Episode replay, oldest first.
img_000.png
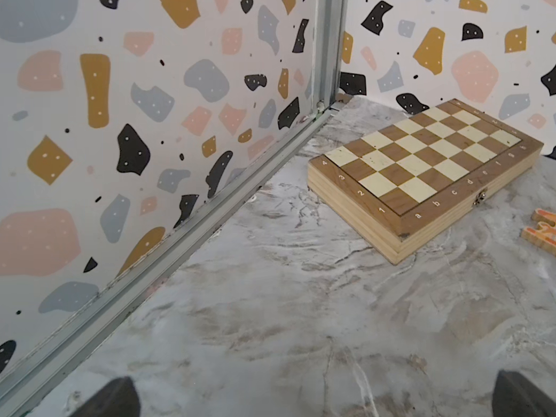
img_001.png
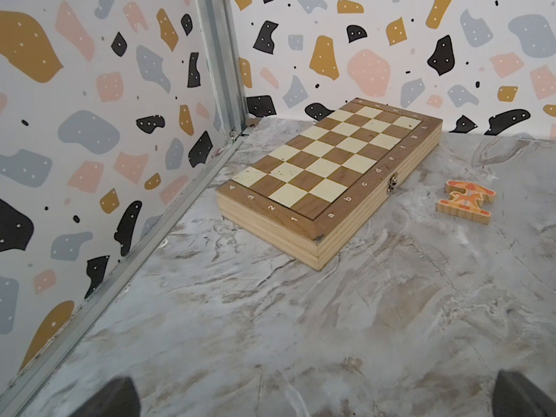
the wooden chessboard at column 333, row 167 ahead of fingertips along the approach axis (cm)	26.1
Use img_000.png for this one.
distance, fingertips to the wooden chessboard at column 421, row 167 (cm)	28.5
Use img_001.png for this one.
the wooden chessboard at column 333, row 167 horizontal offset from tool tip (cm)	1.8 to the right
